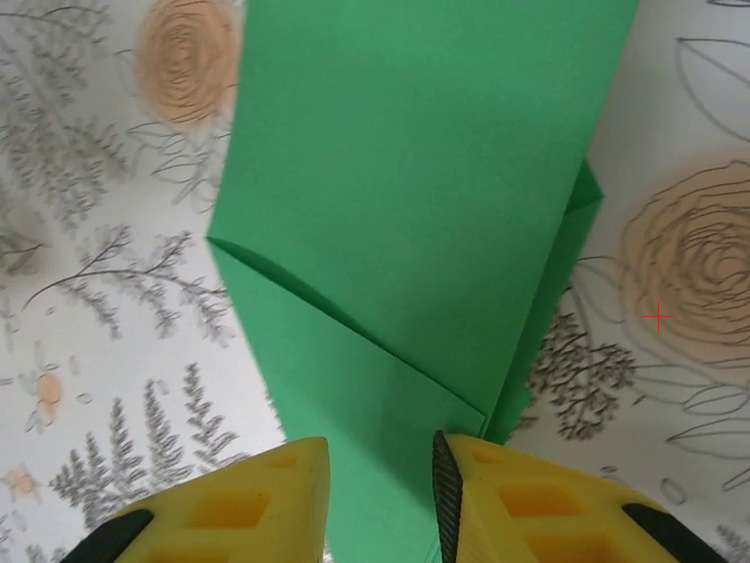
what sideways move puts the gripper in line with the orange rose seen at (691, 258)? Right 6.1 cm.
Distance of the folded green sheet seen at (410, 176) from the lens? About 9.7 cm.
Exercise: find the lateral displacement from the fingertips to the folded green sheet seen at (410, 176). Right 0.6 cm.
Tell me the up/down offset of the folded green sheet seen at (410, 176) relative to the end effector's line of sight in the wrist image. Up 5.1 cm.
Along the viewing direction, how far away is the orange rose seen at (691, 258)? About 8.9 cm.
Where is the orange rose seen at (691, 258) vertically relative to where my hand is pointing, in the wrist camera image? Up 3.8 cm.
